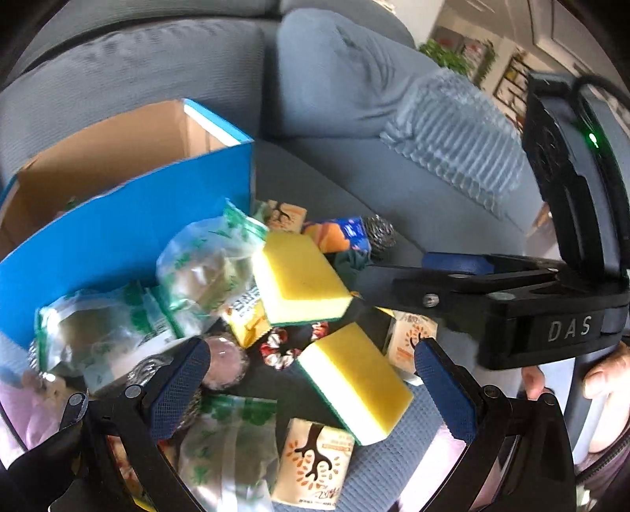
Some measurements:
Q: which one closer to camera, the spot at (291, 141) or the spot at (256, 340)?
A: the spot at (256, 340)
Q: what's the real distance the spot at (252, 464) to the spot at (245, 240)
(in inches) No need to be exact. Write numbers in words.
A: six inches
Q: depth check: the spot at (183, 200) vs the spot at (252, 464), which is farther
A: the spot at (183, 200)
